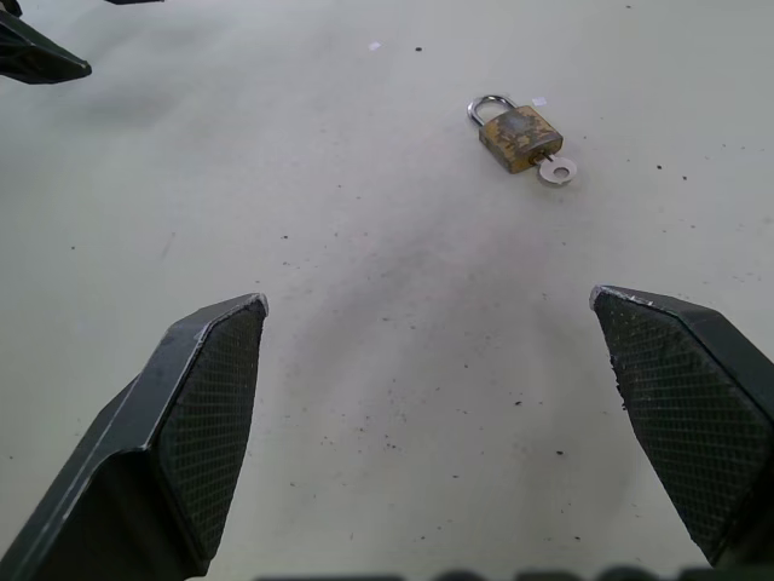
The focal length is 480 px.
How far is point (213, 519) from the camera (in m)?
0.068
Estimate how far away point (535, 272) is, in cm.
15.3
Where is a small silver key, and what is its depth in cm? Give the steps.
Pixel: (558, 173)
Edges: (538, 166), (575, 175)
Apparent size = sqrt((575 - 538)**2 + (175 - 166)**2) = 38 px
Real size ~ 1.3 cm
Depth = focal length * real size / apparent size = 480 * 1.3 / 38 = 16.4 cm
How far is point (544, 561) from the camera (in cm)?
10.8
